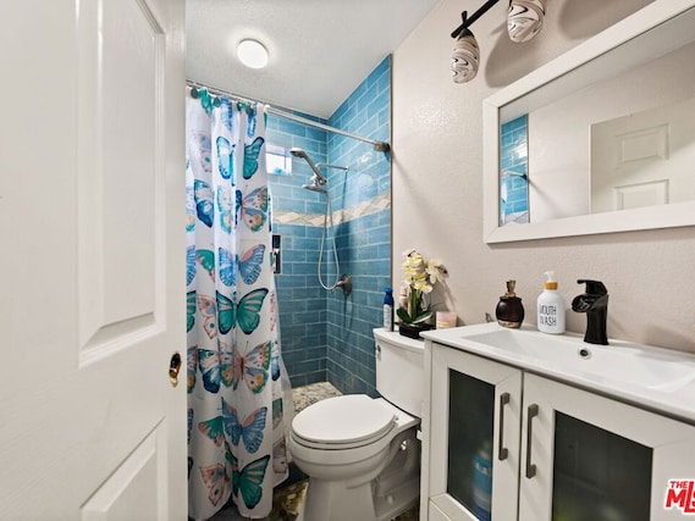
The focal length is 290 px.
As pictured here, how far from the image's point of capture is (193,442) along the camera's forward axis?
1.27 metres

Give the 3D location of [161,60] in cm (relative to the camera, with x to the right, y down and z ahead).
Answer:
(-38, -41, 58)

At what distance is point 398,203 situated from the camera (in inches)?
67.3

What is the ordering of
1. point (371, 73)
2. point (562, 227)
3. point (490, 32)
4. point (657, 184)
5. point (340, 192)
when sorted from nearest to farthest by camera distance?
point (657, 184), point (562, 227), point (490, 32), point (371, 73), point (340, 192)

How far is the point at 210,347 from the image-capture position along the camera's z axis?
131 centimetres

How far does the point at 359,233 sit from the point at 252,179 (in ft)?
2.81

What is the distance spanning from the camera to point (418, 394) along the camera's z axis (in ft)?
4.02

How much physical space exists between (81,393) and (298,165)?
2.20 m

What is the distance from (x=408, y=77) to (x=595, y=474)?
1764mm

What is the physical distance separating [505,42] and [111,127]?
1.36 meters

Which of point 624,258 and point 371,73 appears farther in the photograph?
point 371,73

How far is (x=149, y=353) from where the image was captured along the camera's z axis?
51cm

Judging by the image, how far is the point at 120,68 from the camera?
44 centimetres

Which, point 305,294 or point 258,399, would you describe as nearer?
point 258,399

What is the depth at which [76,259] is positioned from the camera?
0.35 m

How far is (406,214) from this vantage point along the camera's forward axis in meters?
1.65

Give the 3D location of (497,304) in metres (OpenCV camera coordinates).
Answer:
(0.54, 0.16, 1.09)

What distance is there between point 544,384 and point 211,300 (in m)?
1.25

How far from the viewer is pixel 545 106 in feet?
3.50

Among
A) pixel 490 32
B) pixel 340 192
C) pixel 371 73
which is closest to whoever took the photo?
pixel 490 32

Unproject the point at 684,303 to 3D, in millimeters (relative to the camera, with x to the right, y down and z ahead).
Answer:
(828, 106, 771)

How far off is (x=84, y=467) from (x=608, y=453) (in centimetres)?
88

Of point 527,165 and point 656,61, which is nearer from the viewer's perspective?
point 656,61
